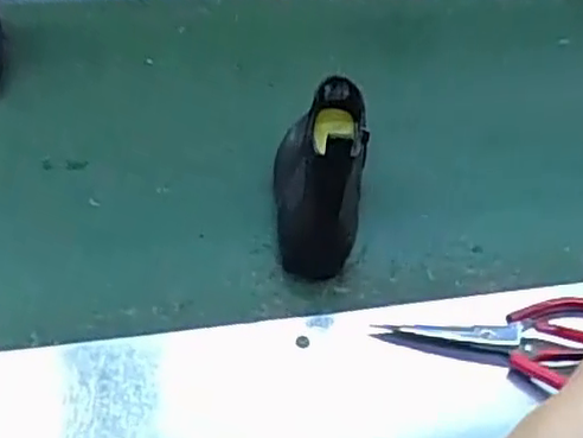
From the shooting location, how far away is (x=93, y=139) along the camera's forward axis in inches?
31.03

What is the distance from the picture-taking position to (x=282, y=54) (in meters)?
1.33

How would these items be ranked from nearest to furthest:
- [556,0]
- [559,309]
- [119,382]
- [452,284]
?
[119,382], [559,309], [452,284], [556,0]

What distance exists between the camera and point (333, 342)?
555 millimetres

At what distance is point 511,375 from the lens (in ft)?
1.74

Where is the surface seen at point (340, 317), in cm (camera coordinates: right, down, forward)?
(3.7, 7.3, 56.6)

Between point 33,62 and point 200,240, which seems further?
point 33,62

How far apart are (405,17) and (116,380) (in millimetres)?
885

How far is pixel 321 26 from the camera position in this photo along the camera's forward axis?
123.8cm

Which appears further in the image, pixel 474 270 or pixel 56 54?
pixel 56 54

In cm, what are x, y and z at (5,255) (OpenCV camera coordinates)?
(-23.9, 3.1, 65.3)

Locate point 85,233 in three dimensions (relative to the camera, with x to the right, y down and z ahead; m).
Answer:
(-0.180, 0.013, 0.681)

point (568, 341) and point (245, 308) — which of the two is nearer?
point (568, 341)

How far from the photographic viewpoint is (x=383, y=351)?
0.55m

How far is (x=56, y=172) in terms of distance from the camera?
759 mm

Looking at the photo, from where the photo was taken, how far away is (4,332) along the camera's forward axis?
1.916 ft

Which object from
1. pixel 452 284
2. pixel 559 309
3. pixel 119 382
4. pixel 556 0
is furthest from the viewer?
pixel 556 0

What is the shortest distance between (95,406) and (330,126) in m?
0.29

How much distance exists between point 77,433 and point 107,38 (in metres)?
0.64

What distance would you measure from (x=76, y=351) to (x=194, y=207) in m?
0.21

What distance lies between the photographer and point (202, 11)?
1.26 m

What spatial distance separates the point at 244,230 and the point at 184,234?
0.05m

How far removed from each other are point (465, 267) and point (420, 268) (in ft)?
0.13
